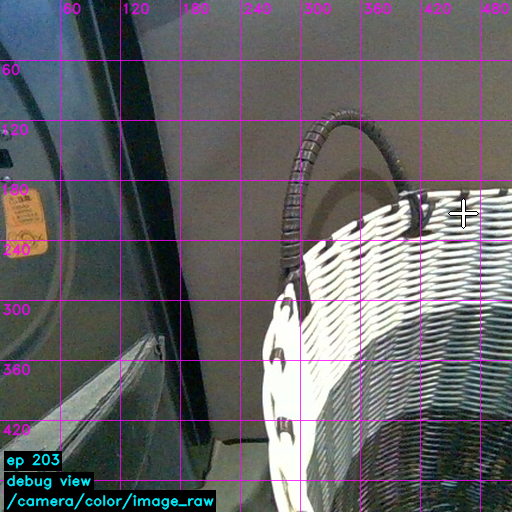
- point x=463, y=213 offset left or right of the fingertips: 12 cm right
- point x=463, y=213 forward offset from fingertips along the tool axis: 26 cm
